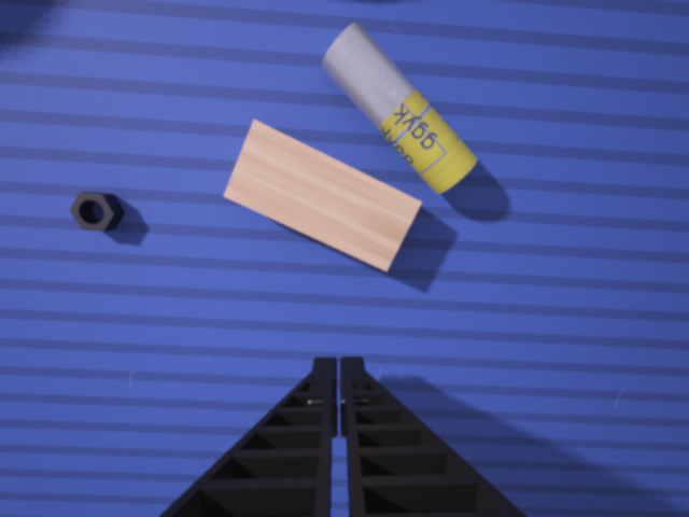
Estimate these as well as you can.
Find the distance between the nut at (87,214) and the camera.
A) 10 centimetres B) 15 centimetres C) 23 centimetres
B

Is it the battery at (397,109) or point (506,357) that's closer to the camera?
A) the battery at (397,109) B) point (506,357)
A

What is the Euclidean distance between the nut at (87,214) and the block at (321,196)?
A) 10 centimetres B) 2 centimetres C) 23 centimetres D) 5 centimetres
A

